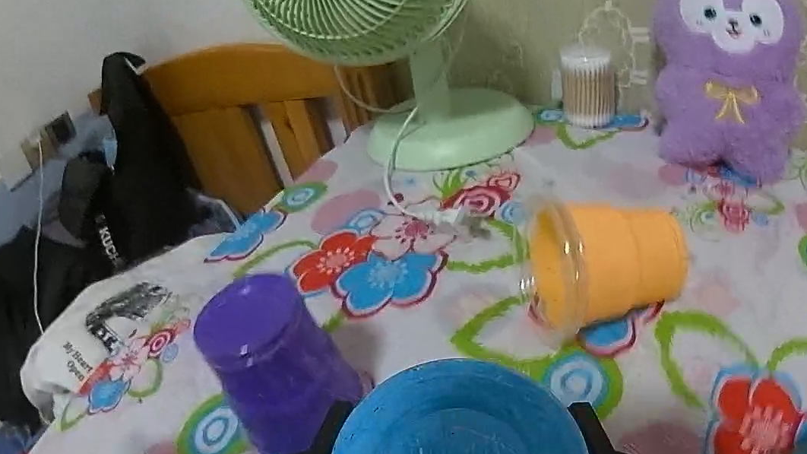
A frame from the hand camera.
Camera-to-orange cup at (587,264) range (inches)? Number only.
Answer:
8.3
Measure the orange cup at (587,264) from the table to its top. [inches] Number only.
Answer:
2.7
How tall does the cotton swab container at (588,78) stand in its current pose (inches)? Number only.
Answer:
3.0
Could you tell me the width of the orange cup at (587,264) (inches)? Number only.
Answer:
2.3
